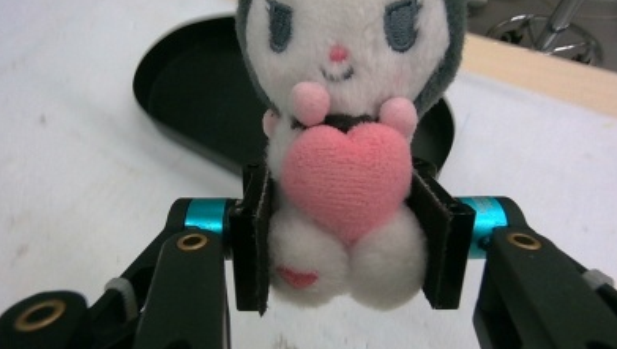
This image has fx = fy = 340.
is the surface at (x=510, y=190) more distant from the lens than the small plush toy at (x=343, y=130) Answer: yes
